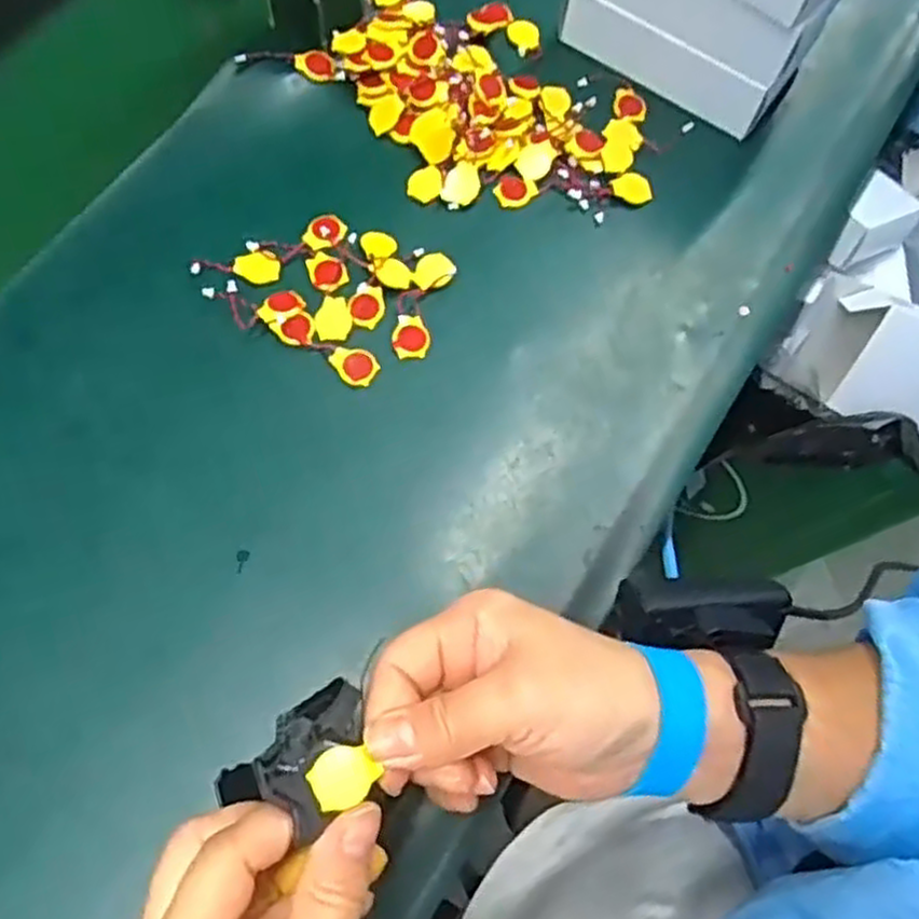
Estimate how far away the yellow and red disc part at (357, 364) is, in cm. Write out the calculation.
Endpoints: (329, 363), (379, 364)
Real span ~ 2.6 cm
Span in the image = sqrt((379 - 329)**2 + (364 - 363)**2) = 50 px
Focal length ~ 810 px
Depth = focal length * real span / span in the image = 810 * 2.6 / 50 = 42.1 cm
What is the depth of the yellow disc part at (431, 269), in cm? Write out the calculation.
Endpoints: (413, 272), (456, 272)
Real span ~ 2.4 cm
Span in the image = 456 - 413 = 43 px
Depth = focal length * real span / span in the image = 810 * 2.4 / 43 = 45.2 cm
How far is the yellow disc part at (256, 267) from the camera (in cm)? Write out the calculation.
Endpoints: (232, 267), (281, 267)
Real span ~ 2.7 cm
Span in the image = 281 - 232 = 49 px
Depth = focal length * real span / span in the image = 810 * 2.7 / 49 = 44.6 cm
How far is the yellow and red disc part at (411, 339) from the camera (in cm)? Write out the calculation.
Endpoints: (411, 315), (411, 359)
Real span ~ 2.4 cm
Span in the image = 359 - 315 = 44 px
Depth = focal length * real span / span in the image = 810 * 2.4 / 44 = 44.2 cm
